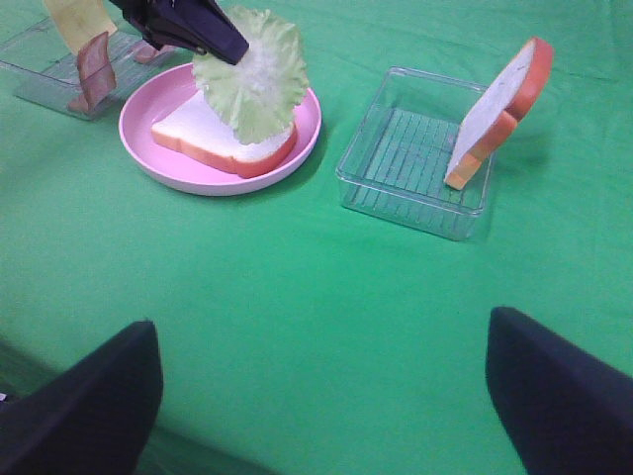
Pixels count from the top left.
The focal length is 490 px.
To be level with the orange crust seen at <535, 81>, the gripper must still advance 0.318 meters.
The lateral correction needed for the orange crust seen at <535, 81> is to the right.
